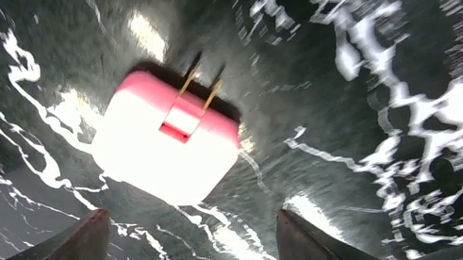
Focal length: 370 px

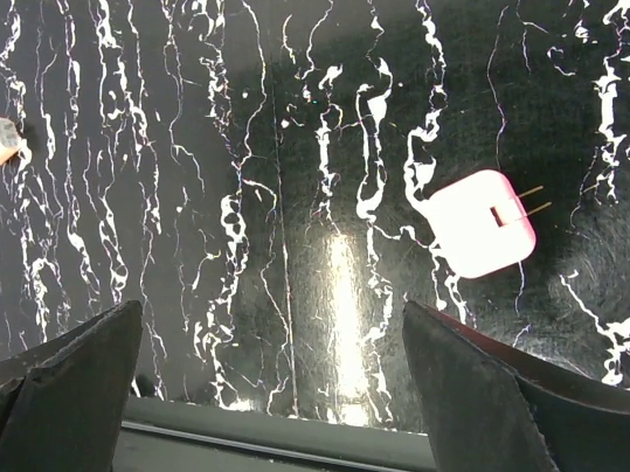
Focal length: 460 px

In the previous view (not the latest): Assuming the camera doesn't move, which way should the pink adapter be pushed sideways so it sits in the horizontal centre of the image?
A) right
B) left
A) right
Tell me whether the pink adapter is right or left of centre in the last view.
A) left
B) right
B) right
